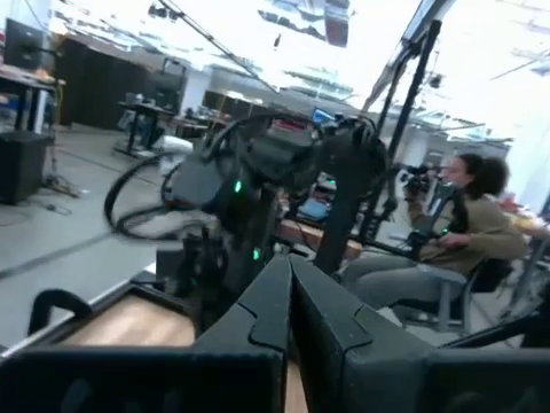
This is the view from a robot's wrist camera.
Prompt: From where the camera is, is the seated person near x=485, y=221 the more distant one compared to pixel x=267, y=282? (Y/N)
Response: Y.

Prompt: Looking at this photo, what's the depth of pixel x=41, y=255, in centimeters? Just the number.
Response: 254.2

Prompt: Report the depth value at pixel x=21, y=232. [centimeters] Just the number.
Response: 276.2

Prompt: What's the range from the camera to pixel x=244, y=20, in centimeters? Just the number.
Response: 503.6

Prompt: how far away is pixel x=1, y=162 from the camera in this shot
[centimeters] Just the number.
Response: 310.0

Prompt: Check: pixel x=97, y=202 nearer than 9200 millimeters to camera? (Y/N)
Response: Y.

